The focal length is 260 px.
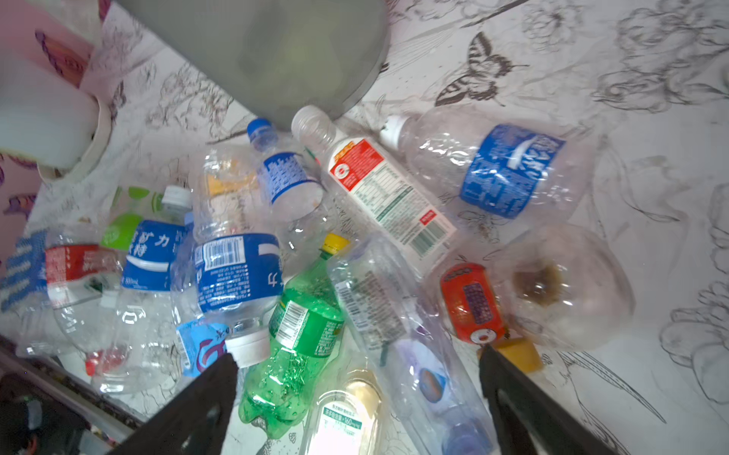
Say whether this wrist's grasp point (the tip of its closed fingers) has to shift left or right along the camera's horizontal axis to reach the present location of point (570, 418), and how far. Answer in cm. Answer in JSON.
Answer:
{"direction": "right", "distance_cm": 5.3}

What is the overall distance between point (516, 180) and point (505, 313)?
0.088m

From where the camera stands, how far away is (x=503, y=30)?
0.272 meters

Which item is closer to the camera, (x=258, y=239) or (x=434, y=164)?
(x=258, y=239)

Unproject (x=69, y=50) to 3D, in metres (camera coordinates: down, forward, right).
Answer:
(-0.351, 0.557, -0.629)

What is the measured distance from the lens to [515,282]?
0.580 feet

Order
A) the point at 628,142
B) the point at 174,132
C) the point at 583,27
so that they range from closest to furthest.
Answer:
the point at 628,142, the point at 583,27, the point at 174,132

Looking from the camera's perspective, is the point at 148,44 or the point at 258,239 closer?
the point at 258,239

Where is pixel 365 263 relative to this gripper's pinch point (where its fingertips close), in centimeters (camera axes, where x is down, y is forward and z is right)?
(-2.7, 6.5, 0.4)

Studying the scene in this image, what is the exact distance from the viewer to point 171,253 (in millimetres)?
288

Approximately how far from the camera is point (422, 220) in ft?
0.629

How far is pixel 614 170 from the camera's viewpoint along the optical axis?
0.707 feet

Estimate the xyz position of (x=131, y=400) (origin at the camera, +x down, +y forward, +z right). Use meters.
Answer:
(0.207, 0.318, -0.282)

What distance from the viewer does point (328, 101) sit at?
294mm

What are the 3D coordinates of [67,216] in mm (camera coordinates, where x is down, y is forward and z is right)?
(-10, 440, -499)

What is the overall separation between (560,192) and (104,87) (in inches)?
29.02

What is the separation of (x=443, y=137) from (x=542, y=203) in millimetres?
87

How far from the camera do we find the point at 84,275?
0.300m

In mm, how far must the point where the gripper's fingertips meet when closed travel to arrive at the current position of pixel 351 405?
113

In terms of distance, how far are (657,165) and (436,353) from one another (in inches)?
9.15

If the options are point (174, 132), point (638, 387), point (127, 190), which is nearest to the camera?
point (638, 387)

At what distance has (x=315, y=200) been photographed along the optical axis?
0.882ft

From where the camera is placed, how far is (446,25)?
29.5 centimetres

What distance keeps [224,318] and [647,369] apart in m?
0.306

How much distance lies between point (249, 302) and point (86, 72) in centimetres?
68.2

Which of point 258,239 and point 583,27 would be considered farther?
point 583,27

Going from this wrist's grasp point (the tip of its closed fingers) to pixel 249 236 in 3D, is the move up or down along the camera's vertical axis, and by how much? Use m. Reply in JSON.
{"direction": "up", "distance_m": 0.041}
